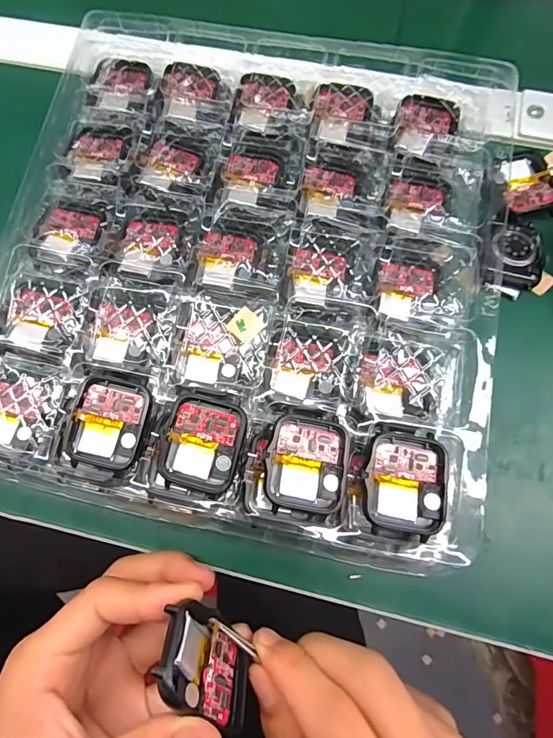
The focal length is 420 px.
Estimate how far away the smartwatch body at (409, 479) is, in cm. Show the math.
Edge pixels: (405, 433), (405, 534)
Physical size ~ 4.7 cm
Apparent size = 534 - 433 = 101 px
Distance from the camera = focal length * physical size / apparent size = 420 * 4.7 / 101 = 19.5 cm
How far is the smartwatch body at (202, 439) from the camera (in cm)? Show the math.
Edge pixels: (218, 402), (188, 488)
Physical size ~ 4.5 cm
Apparent size = sqrt((218 - 188)**2 + (488 - 402)**2) = 91 px
Distance from the camera = focal length * physical size / apparent size = 420 * 4.5 / 91 = 20.8 cm
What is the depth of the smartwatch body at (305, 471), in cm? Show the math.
Edge pixels: (305, 420), (305, 513)
Physical size ~ 4.4 cm
Apparent size = 513 - 420 = 93 px
Distance from the camera = focal length * physical size / apparent size = 420 * 4.4 / 93 = 19.9 cm
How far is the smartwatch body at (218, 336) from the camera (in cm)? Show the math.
Edge pixels: (229, 305), (215, 388)
Physical size ~ 4.5 cm
Apparent size = sqrt((229 - 215)**2 + (388 - 305)**2) = 84 px
Distance from the camera = focal length * physical size / apparent size = 420 * 4.5 / 84 = 22.5 cm
